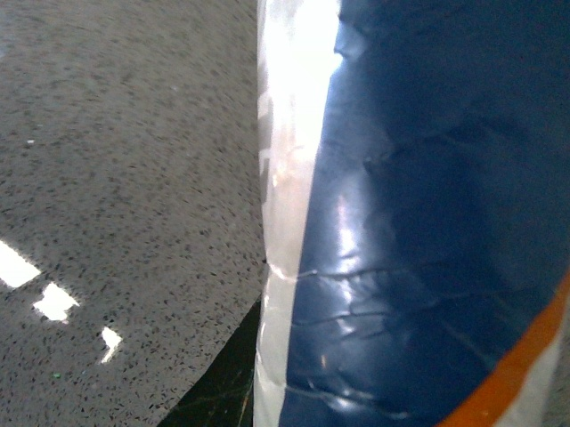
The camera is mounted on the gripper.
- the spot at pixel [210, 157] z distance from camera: 193 millimeters
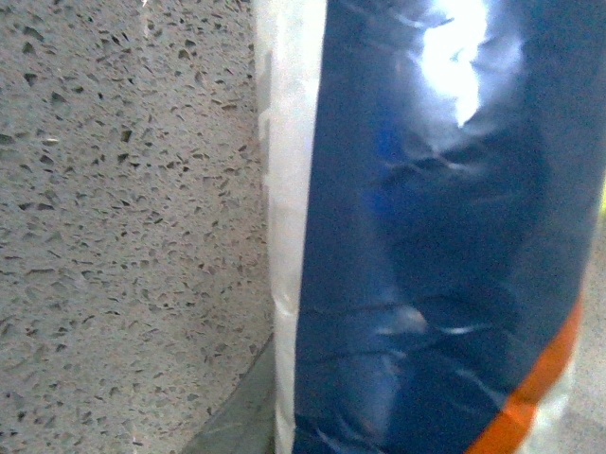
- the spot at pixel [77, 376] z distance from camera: 94 millimeters
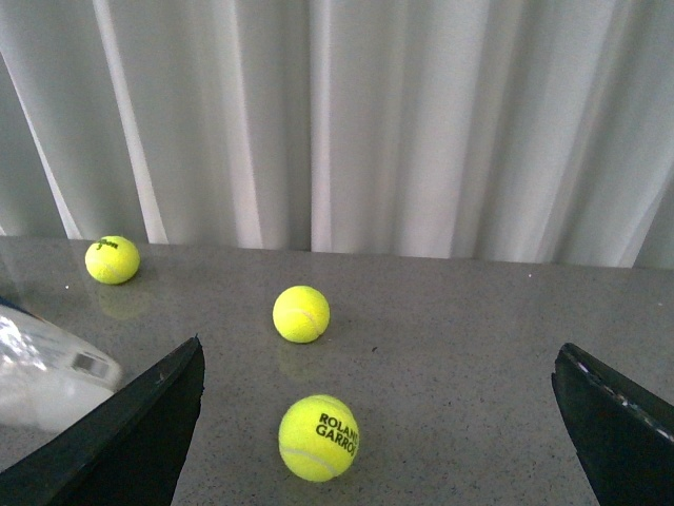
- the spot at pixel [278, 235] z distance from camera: 716 millimeters
